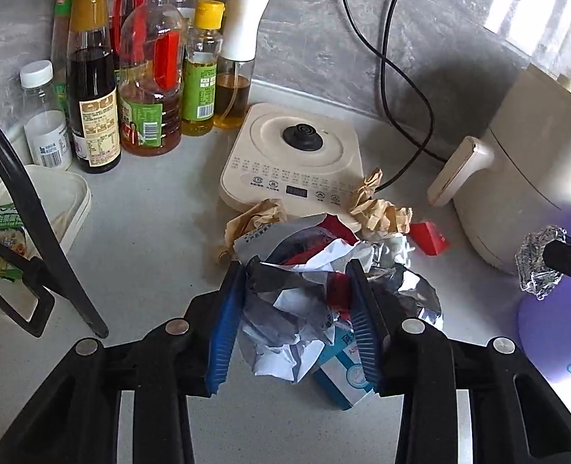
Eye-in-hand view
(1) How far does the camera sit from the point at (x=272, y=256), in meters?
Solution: 0.123 m
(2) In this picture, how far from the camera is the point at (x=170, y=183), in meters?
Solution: 0.344 m
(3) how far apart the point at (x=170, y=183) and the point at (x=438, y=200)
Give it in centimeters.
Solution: 34.4 cm
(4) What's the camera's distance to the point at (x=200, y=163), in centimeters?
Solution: 37.8 cm
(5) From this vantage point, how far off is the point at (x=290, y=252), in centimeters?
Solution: 12.6 cm
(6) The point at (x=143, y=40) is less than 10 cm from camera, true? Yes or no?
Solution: No
